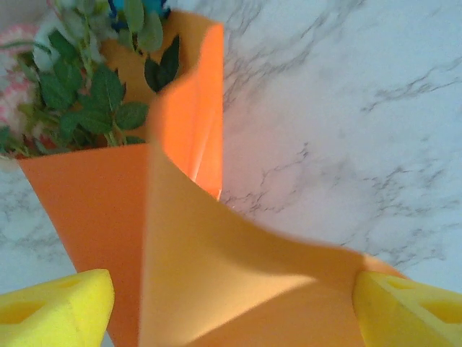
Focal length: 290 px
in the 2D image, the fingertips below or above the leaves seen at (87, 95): below
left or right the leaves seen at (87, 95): left
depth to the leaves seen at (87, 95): 32.6 centimetres
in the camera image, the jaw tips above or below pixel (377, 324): above
